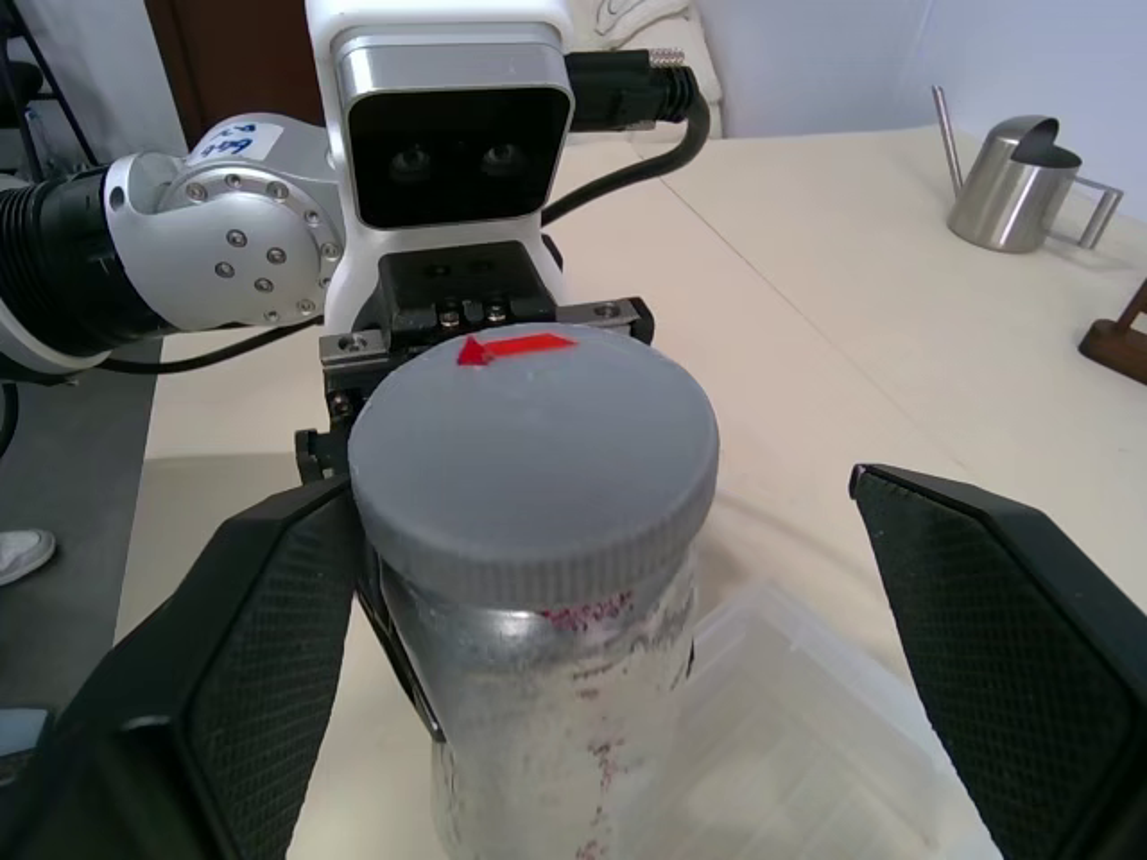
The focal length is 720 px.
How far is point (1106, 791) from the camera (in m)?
0.058
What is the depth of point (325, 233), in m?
0.216
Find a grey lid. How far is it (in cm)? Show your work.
Position in the image: (540, 479)
Edge pixels: (354, 484), (717, 446)
Apparent size = sqrt((717 - 354)^2 + (484 - 446)^2) = 365 px
Real size: about 4.5 cm
Depth = focal length * real size / apparent size = 720 * 4.5 / 365 = 8.9 cm
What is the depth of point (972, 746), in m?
0.075
